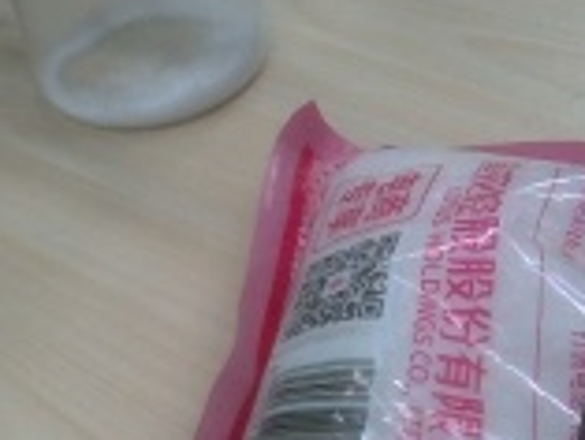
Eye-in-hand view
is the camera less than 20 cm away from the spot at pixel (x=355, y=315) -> yep
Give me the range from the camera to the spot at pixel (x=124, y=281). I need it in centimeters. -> 21 cm
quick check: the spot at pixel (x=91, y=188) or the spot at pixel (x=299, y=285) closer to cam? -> the spot at pixel (x=299, y=285)
